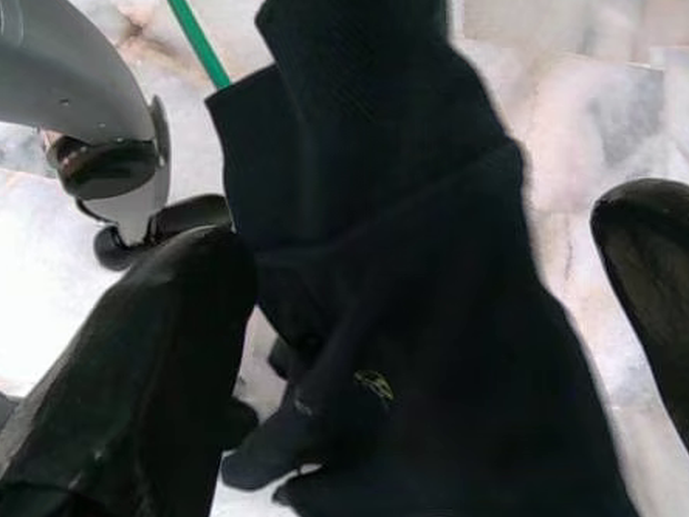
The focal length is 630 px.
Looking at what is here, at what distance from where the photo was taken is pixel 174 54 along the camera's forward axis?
984 mm

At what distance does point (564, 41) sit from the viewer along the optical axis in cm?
99.3

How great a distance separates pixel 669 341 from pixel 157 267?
0.222ft

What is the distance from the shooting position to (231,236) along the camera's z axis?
9.8 centimetres

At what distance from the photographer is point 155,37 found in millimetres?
993

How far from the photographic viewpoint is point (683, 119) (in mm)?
965

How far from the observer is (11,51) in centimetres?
34.1

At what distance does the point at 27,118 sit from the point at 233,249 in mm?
358

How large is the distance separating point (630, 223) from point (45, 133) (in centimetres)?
51.3

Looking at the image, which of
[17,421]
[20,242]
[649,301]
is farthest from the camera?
[20,242]

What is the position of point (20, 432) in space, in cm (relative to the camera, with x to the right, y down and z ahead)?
(-3.4, 1.9, 6.8)

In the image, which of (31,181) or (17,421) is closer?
(17,421)

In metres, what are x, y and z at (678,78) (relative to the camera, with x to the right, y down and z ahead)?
(0.532, -0.286, 0.982)

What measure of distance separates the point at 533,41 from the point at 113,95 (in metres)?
0.76

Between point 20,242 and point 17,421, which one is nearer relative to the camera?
point 17,421

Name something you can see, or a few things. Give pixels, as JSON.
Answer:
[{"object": "black garment", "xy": [409, 311]}]

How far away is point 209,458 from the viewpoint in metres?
0.08

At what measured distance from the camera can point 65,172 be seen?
479mm
